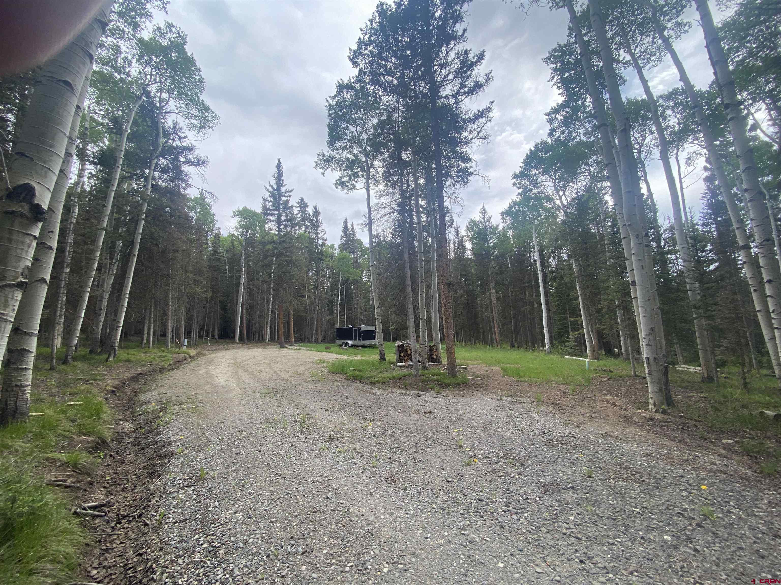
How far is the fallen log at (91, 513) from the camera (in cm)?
253.9
